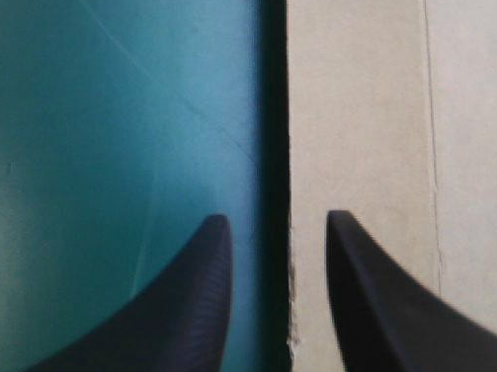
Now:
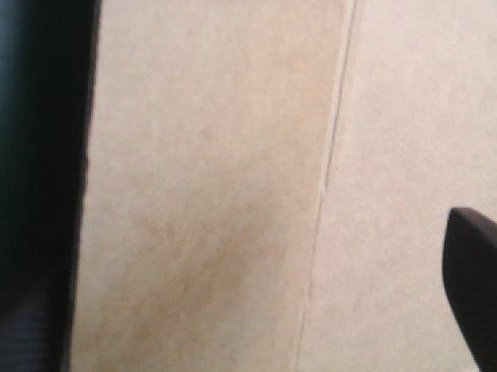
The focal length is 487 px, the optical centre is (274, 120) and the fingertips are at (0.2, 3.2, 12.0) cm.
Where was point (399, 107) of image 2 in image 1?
[485, 134]
